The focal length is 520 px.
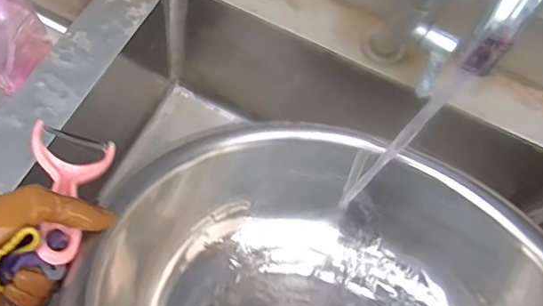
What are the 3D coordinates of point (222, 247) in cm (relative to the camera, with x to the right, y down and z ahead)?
(-4.8, 8.8, 49.3)

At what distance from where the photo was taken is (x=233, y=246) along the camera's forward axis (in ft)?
1.63

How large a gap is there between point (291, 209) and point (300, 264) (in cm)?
5.2

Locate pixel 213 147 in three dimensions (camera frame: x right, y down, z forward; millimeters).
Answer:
(-51, -5, 445)

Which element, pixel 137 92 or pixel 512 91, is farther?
pixel 137 92

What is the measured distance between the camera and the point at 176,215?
1.378 feet

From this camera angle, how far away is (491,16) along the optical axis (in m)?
0.29

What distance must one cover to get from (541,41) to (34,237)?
51.2cm

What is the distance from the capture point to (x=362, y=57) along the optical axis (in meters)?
0.59

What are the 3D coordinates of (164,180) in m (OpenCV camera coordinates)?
(-0.088, 0.022, 0.418)

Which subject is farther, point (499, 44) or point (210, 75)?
point (210, 75)

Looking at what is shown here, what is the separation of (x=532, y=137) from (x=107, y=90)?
45.7cm

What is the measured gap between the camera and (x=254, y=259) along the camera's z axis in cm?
49.7

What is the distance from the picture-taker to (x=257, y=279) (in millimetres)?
490

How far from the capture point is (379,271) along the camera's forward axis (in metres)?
0.51

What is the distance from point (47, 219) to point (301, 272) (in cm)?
25.4

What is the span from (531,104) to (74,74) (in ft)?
1.61

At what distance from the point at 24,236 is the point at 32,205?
0.068 feet

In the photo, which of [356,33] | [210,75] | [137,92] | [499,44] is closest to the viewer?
[499,44]

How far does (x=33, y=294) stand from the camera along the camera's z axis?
32.5 cm

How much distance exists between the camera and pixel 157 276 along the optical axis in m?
0.40

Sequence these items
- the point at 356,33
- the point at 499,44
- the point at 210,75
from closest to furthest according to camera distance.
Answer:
the point at 499,44 < the point at 356,33 < the point at 210,75
